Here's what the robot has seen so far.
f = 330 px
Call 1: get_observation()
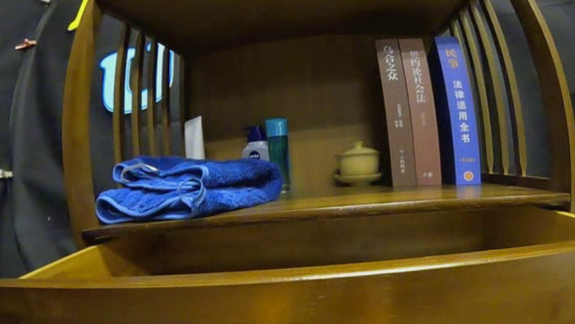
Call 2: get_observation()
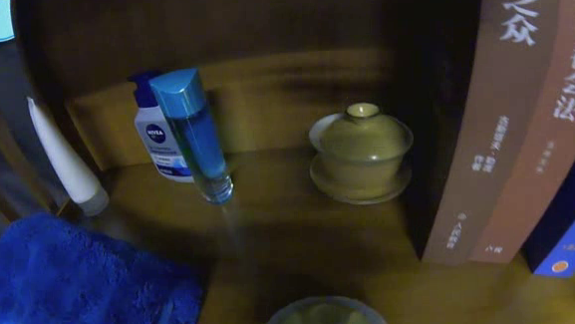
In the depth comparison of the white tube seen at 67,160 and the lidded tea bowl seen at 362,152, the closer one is the lidded tea bowl.
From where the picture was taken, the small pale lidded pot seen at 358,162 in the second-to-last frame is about 20.2 inches away.
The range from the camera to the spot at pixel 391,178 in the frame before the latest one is 17.4 inches.
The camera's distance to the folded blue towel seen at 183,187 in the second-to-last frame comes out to 12.1 inches.
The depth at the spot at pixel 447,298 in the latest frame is 7.1 inches.
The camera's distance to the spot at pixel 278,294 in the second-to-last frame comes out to 4.8 inches.
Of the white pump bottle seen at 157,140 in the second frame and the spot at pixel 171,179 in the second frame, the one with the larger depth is the spot at pixel 171,179 in the second frame.
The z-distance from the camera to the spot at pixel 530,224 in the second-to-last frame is 10.5 inches.
